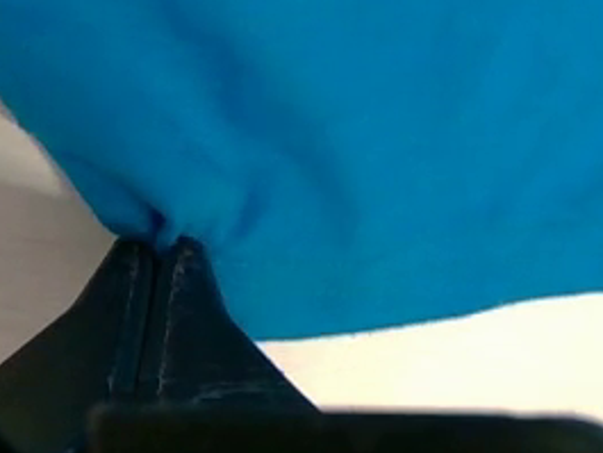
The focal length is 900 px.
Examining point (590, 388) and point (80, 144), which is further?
point (590, 388)

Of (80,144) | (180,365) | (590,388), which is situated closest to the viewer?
(180,365)

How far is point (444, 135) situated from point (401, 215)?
0.055ft

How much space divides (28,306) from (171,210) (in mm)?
30

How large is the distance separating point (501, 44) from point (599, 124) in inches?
1.30

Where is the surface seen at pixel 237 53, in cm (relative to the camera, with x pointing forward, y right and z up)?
(13.4, -1.0, 2.6)

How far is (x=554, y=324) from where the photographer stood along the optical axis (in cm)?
21.5

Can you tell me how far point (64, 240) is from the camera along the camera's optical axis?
0.143 meters

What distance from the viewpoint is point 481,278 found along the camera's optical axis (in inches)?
7.51

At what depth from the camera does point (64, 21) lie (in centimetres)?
12.0

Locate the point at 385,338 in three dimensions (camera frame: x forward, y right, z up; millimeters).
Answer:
(192, 17, -23)

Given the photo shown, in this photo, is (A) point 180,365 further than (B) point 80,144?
No

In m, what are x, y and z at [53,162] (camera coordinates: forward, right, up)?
(0.134, -0.038, 0.010)

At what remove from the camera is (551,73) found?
0.550 feet

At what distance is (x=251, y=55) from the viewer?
0.445ft

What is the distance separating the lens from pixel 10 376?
0.087 m

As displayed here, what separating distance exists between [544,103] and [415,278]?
4.2 centimetres

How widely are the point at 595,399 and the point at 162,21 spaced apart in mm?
165

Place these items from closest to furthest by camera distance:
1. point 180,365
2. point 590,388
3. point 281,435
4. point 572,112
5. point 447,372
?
point 281,435 → point 180,365 → point 572,112 → point 447,372 → point 590,388

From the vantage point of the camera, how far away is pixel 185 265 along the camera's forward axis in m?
0.127

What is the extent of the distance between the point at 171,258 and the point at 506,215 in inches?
3.09

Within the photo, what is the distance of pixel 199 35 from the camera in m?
0.130
